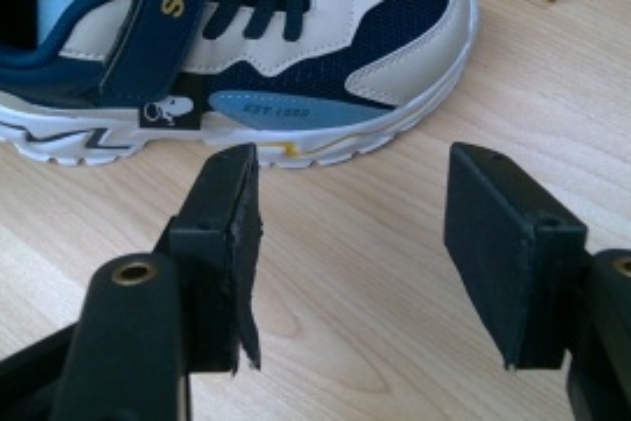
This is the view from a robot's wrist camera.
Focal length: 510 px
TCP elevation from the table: 104 millimetres
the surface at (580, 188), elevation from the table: 0 millimetres
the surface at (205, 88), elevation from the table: 55 millimetres
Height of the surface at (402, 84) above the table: 34 millimetres
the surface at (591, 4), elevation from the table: 0 millimetres
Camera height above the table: 213 millimetres
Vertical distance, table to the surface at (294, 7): 59 millimetres
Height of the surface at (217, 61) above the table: 61 millimetres
